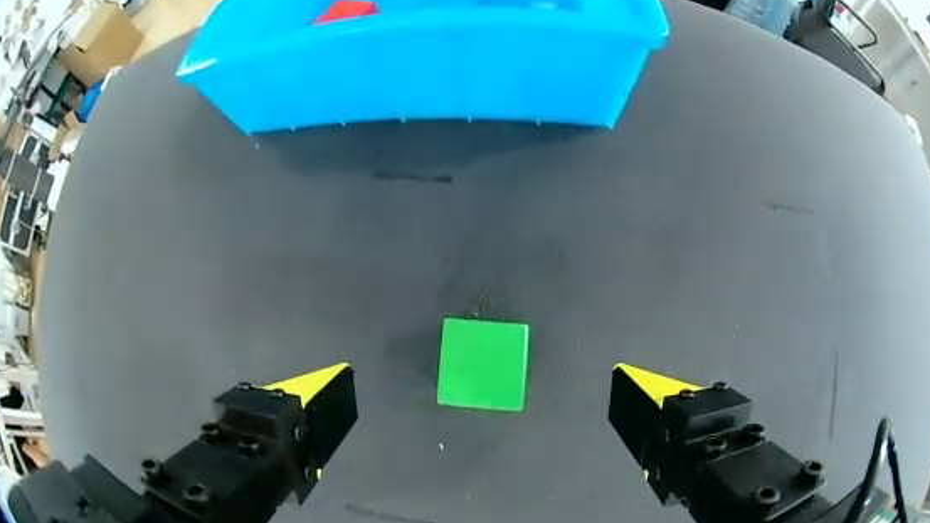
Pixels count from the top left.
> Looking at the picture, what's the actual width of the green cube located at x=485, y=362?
0.028 m
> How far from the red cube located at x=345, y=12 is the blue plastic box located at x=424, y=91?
0.083 m
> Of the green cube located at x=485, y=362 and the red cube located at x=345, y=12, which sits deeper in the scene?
the red cube
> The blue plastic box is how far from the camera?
0.146 m
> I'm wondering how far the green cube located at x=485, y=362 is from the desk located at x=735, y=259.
0.129 m
